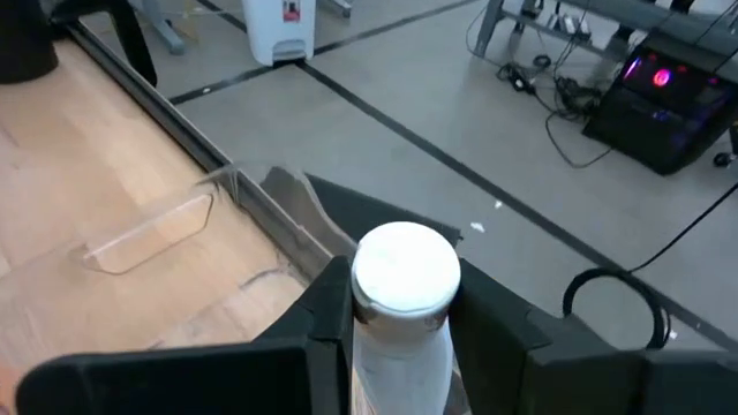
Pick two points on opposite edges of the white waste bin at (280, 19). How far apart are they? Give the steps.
Physical size ≈ 35.3 cm
Edges: (248, 32), (314, 32)
Size in pixels = 314 − 248 = 66 px
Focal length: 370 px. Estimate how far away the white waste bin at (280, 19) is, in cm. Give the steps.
Distance from the camera = focal length × physical size / size in pixels = 370 × 35.3 / 66 = 197.9 cm
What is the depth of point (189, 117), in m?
1.74
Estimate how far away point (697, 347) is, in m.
1.25
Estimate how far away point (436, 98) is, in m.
2.05
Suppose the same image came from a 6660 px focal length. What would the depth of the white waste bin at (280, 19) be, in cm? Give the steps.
Distance from the camera = focal length × physical size / size in pixels = 6660 × 35.3 / 66 = 3562.1 cm
